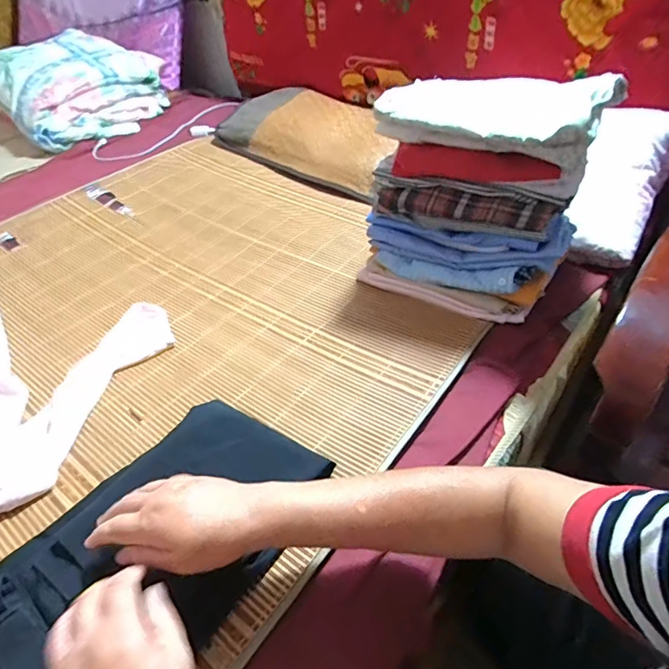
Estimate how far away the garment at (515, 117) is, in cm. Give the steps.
Edges: (373, 104), (625, 98)
True span ≈ 35.4 cm
Apparent span = √((625 - 373)² + (104 - 98)²) = 252 px
Focal length ≈ 470 px
Distance = focal length · true span / apparent span = 470 · 35.4 / 252 = 66.0 cm
